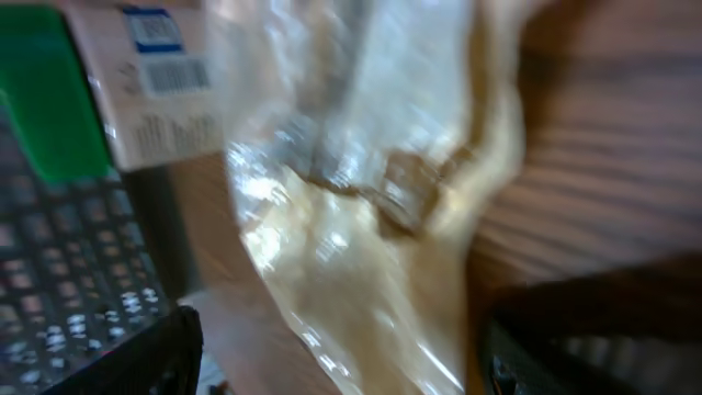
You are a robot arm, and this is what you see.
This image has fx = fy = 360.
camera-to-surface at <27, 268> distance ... 32.3 cm
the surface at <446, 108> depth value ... 8.1 cm
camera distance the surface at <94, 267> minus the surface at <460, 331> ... 26.0 cm
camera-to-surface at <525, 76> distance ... 7.1 cm
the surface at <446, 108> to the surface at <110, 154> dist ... 12.5 cm
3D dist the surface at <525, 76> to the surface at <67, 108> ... 14.0 cm
